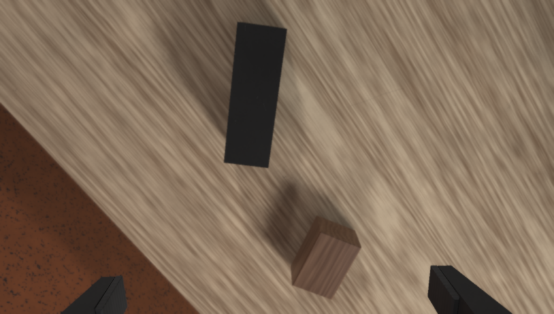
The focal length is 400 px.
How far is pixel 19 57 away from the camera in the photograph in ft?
1.30

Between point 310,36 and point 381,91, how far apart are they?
9.1 centimetres

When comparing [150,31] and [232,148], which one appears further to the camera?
[150,31]

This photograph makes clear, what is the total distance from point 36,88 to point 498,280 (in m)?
0.56

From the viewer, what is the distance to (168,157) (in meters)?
0.43

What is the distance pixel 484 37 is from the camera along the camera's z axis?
1.295 ft

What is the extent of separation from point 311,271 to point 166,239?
0.553ft

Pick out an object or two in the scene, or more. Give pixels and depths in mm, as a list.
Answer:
- block (254, 93): 350 mm

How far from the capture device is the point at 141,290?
2.901ft

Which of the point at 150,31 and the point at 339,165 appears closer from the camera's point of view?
the point at 150,31

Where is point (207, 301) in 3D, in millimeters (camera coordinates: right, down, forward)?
(-85, 176, 490)

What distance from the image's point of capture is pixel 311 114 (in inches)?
16.43

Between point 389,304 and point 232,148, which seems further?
point 389,304

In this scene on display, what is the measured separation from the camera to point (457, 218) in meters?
0.46

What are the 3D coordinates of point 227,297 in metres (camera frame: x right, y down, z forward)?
(-0.060, 0.171, 0.489)

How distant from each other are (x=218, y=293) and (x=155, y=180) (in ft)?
0.53

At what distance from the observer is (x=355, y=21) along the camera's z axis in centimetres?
38.9

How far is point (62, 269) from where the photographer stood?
0.73 metres
